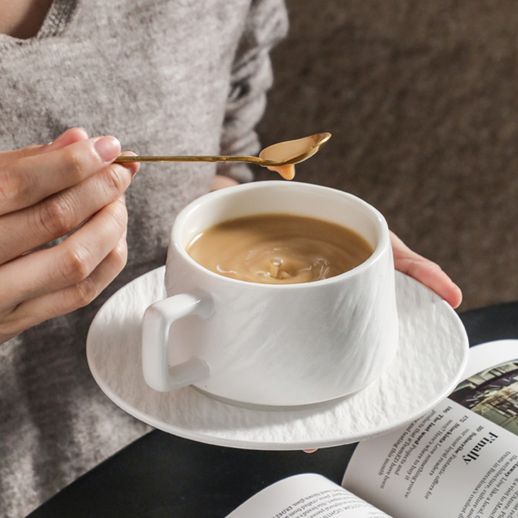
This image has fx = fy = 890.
Q: Which is more close to camera, the spot at pixel x=64, y=122 or the spot at pixel x=289, y=440?
A: spot at pixel x=289, y=440
Q: How far off is the white ceramic mug at x=272, y=316 from the white saucer at x=296, y=427? I need it in centimetres. Digits only.
A: 5
Q: Is it the case that the spot at pixel x=478, y=328 is closer to the camera than the white ceramic mug? (yes/no)
A: no
Q: Range to the white saucer? I need it in centimetres. Digits only.
A: 35
Q: Looking at this photo, what's the depth of the spot at pixel x=122, y=311? I need it in centimetres. Digits only.
A: 41
Q: If you stretched a string from the spot at pixel x=478, y=328 straight to the spot at pixel x=64, y=122, how long would it be? I need it in centimetres. Digits only.
A: 26
